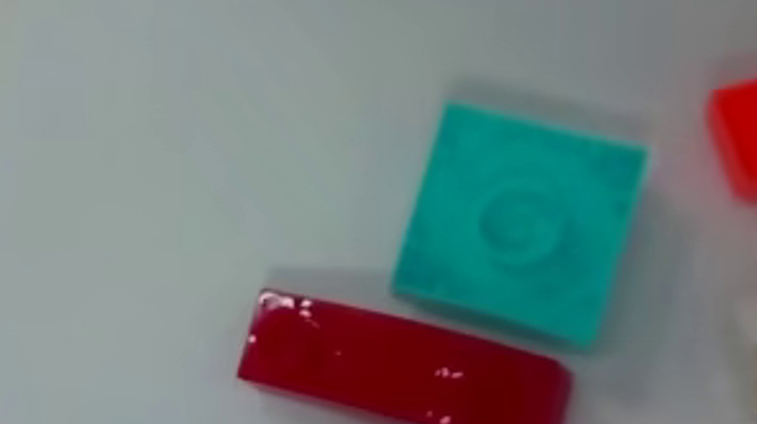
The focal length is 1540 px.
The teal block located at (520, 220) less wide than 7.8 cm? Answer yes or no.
yes
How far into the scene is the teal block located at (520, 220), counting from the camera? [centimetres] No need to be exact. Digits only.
24
